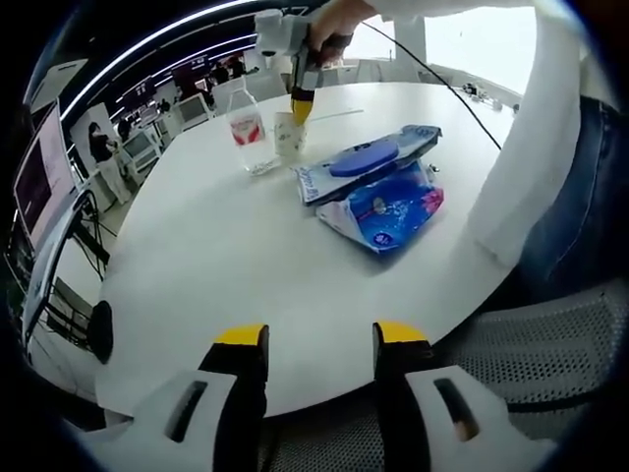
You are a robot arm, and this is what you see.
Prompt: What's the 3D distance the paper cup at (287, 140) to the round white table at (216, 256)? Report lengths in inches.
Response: Approx. 8.8 in.

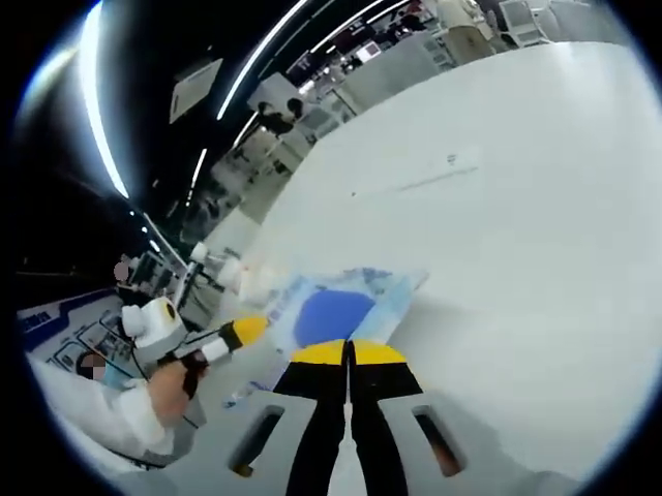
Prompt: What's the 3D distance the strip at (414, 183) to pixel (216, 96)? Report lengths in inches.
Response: Approx. 183.1 in.

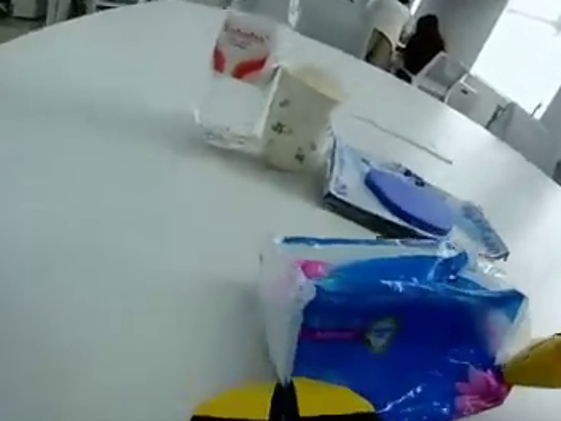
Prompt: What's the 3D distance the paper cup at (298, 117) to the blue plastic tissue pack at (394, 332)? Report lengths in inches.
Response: Approx. 7.2 in.

